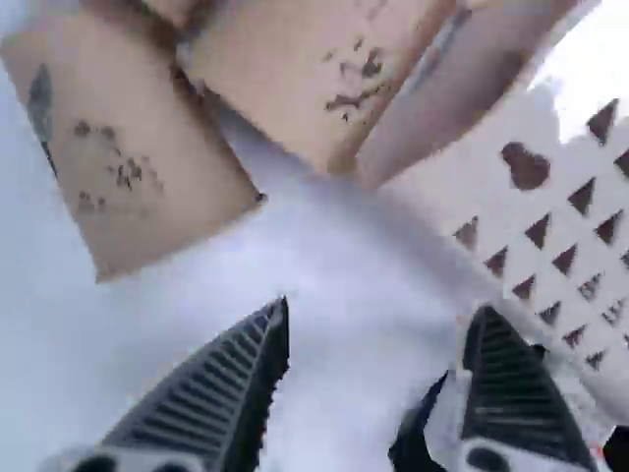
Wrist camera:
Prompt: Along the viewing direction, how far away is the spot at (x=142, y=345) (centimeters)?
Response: 24.4 centimeters.

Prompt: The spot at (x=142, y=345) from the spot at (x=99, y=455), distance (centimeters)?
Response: 18.1 centimeters.

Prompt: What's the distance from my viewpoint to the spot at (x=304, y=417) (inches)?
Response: 10.4 inches.

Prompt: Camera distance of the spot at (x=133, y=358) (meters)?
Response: 0.247 meters.

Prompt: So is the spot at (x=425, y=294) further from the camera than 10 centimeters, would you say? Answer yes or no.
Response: Yes.

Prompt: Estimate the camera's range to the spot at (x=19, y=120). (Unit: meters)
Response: 0.199 meters.

